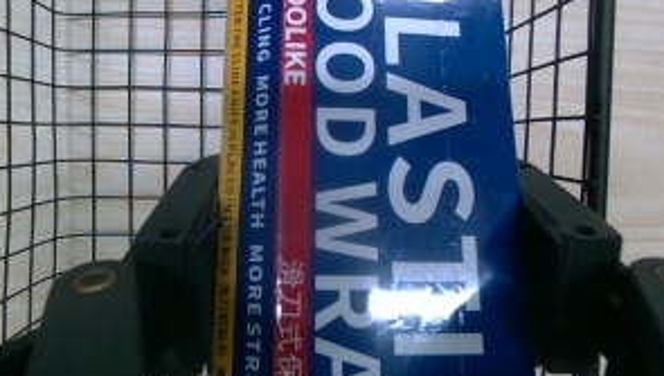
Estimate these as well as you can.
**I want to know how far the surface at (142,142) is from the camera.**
17.0 centimetres

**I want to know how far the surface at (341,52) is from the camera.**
8.1 centimetres

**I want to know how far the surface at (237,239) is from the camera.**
7.8 centimetres

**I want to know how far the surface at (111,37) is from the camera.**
16.4 centimetres

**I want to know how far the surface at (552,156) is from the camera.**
14.9 centimetres

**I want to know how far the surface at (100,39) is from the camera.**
16.4 centimetres

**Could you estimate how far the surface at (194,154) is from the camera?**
17.2 centimetres

